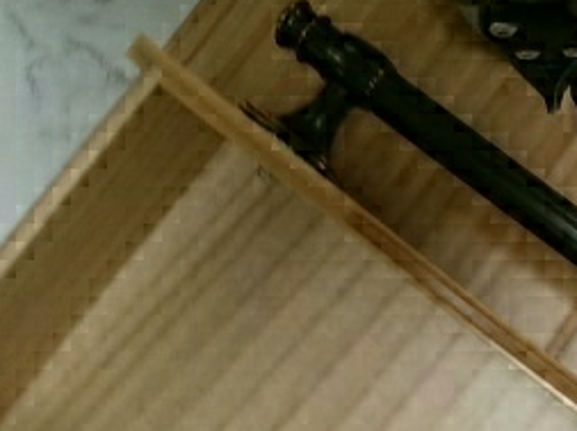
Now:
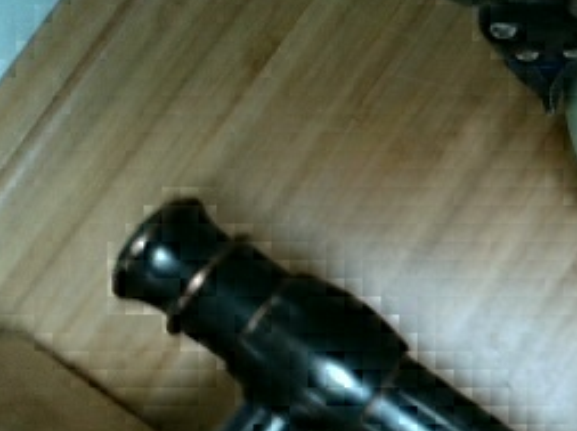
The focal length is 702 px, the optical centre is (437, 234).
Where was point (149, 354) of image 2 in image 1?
hidden
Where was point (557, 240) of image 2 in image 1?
[494, 70]
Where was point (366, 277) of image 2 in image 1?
hidden
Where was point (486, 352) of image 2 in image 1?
hidden
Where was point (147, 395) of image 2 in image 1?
hidden
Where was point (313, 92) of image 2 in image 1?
out of view
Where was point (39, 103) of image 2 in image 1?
out of view
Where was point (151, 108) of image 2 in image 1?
out of view
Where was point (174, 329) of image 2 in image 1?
[295, 56]
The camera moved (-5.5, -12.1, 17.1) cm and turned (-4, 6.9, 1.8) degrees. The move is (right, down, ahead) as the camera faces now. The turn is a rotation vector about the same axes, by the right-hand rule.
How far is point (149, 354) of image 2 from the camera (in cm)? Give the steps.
Same point in image 1: hidden, so can't triangulate
Estimated depth: about 20.5 cm
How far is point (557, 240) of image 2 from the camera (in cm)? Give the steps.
Same point in image 1: (494, 70)
Lens distortion: small
Corrected for the turn = (494, 70) rotated by (4, -6.9, -1.8) degrees = (404, 17)
Disparity in y = 17 - 240 = -223 px
Pixels from centre = 17 - 234 = -217 px
Depth = (focal length * move down - pixels from centre * move ahead) / disparity = (702 * (-12.1) - (-217) * 17.1) / (-223) = (-8494.2 - (-3710.7)) / (-223) = -4783.5 / (-223) = 21.5 cm
